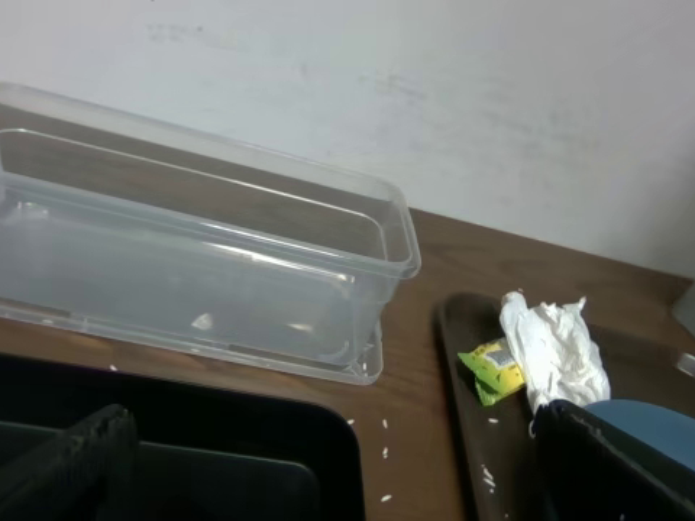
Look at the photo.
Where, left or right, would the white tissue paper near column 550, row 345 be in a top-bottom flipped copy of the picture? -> Right
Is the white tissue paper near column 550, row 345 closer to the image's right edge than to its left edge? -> Yes
